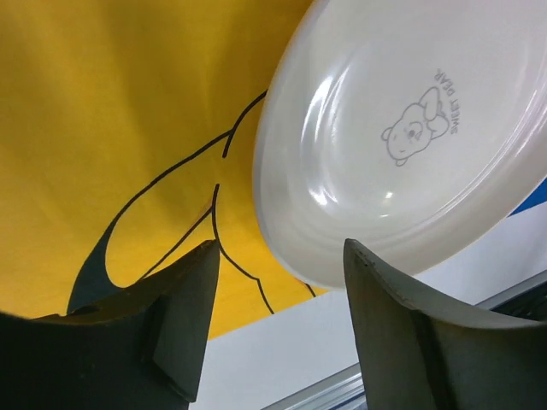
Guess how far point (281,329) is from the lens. about 26 cm
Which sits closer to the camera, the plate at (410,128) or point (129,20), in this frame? point (129,20)
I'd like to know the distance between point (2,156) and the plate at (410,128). about 17 cm
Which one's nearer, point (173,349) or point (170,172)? point (173,349)
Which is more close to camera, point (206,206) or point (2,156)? point (2,156)
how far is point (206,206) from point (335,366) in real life about 27 cm
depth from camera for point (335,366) about 35 cm
